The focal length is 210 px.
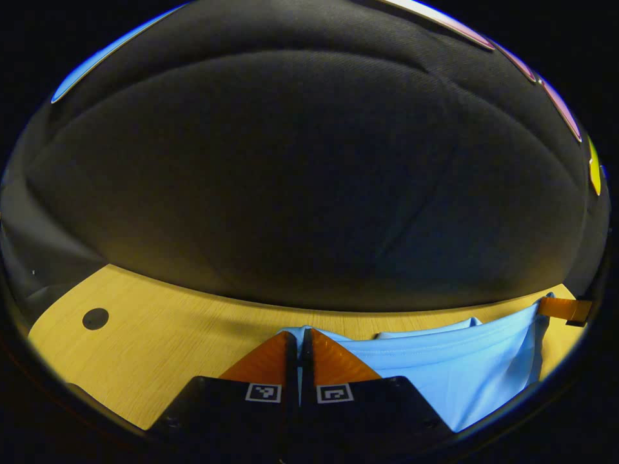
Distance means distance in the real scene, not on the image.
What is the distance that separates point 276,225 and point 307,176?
0.047 metres

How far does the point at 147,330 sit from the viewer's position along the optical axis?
15.9 centimetres

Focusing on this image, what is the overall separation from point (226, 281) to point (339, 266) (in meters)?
0.123

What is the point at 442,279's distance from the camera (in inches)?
6.97

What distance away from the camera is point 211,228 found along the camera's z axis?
15.1 cm

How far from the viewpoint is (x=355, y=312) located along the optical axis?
231 mm

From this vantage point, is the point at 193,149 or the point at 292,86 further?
the point at 193,149

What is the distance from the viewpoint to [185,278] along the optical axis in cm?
21.3

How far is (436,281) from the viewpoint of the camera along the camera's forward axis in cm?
18.0

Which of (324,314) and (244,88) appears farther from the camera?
(324,314)

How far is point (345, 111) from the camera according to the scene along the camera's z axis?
0.089 metres

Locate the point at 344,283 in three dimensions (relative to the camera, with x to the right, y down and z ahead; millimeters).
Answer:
(34, 56, 188)

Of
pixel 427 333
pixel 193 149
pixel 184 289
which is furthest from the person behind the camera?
pixel 184 289

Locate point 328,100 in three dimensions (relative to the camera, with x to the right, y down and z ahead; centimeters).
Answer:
(1.0, -7.6, 8.5)

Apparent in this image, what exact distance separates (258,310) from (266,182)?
17.8 cm

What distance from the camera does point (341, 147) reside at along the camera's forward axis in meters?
0.103

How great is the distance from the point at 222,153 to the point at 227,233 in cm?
7.3

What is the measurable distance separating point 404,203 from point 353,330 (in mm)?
167

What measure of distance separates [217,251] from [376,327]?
0.196m

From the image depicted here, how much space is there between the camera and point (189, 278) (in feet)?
0.689

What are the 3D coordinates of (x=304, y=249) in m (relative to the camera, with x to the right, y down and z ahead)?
(-0.004, 0.016, 0.159)

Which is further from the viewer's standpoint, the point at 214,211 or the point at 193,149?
the point at 214,211

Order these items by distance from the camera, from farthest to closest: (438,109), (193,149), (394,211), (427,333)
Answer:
(427,333) > (394,211) > (193,149) > (438,109)
